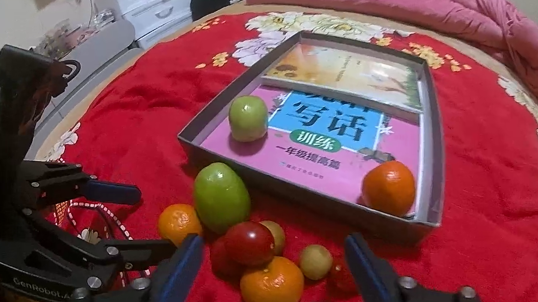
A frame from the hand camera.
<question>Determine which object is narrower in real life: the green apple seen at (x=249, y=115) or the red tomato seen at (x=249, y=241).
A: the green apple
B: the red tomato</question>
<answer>B: the red tomato</answer>
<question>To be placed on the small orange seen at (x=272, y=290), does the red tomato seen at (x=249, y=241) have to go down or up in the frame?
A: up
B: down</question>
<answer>B: down</answer>
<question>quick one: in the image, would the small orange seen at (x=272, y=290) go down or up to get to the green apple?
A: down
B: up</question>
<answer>B: up</answer>
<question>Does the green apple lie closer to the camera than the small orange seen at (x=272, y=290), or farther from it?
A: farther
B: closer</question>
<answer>A: farther</answer>
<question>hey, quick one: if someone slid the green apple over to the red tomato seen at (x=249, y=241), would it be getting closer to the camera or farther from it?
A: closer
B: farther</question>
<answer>A: closer</answer>
